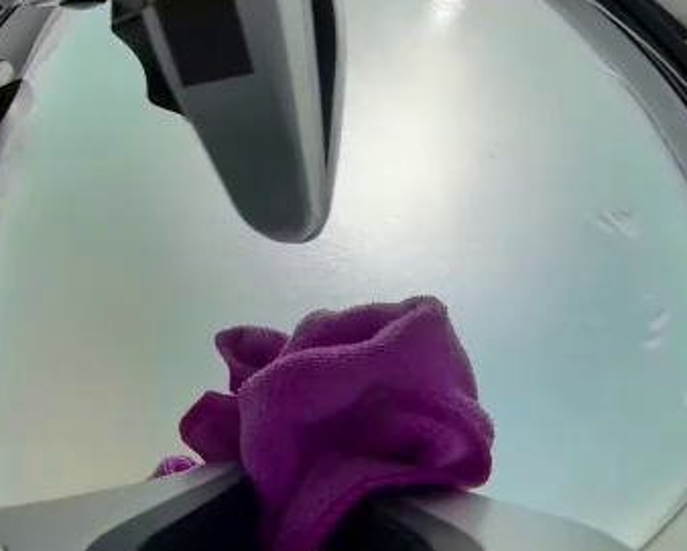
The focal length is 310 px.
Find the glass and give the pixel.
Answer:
[547,230]

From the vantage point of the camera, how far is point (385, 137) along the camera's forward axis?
0.194m

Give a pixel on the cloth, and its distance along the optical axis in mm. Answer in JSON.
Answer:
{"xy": [354, 411], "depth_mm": 85}

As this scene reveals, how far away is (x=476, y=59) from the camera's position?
0.251 metres

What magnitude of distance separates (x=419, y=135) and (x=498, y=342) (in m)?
0.139

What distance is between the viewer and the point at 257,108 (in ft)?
0.234

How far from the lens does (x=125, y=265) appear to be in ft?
0.467

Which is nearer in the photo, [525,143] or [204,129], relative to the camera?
[204,129]

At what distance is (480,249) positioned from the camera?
0.177m

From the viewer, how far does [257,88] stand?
2.67 inches

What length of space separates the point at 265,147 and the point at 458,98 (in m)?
0.207

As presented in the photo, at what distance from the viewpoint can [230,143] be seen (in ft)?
0.255

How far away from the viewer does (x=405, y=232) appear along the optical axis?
0.563 ft

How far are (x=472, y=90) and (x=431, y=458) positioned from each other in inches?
10.42

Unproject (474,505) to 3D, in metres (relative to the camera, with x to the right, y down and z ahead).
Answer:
(0.035, 0.057, 0.064)

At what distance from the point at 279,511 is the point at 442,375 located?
0.062 metres

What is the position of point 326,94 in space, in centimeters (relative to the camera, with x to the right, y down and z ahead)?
(-0.5, -6.4, 10.2)

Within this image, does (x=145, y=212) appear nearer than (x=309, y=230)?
No

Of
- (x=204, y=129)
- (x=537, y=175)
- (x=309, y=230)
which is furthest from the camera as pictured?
(x=537, y=175)
